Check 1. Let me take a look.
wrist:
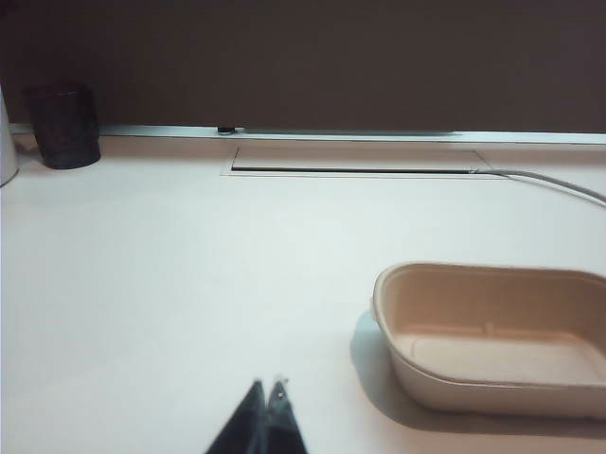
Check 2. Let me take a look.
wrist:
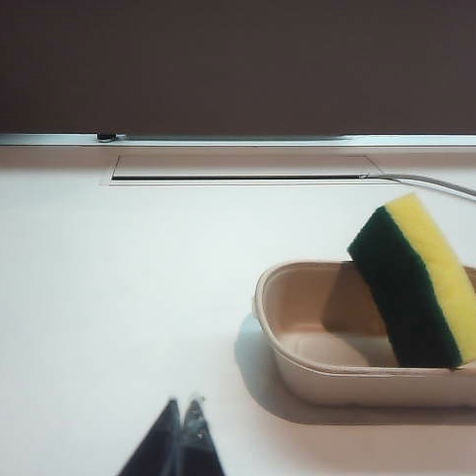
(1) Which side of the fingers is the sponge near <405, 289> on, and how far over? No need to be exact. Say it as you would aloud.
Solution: right by five inches
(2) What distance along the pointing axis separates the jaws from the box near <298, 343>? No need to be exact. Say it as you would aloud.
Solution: seven inches
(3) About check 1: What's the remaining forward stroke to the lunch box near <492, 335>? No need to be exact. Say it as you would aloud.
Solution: seven inches
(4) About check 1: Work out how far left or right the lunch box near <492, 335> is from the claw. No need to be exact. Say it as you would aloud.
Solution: right by six inches
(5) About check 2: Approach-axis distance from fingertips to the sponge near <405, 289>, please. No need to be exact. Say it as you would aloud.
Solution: seven inches
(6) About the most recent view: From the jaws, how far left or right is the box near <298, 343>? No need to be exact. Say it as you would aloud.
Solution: right by two inches
